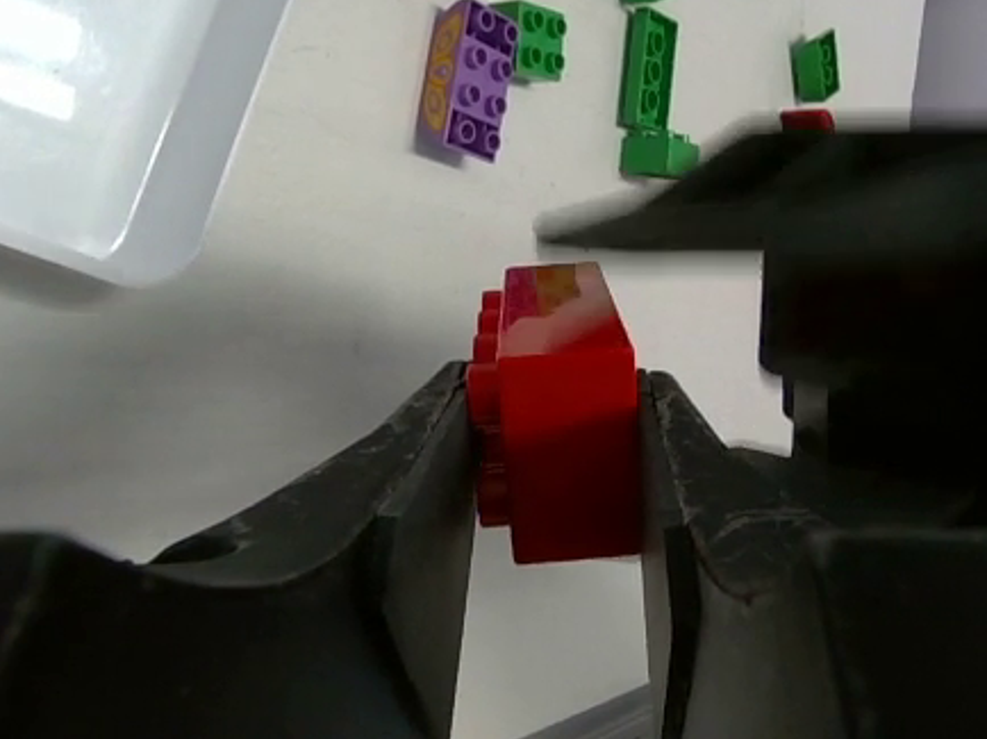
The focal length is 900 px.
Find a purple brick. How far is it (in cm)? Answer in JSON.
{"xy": [476, 42], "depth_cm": 37.4}
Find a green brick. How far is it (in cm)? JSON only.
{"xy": [542, 28], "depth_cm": 40.7}
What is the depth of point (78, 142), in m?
0.27
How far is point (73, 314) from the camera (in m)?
0.27
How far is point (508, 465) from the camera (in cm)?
9.9
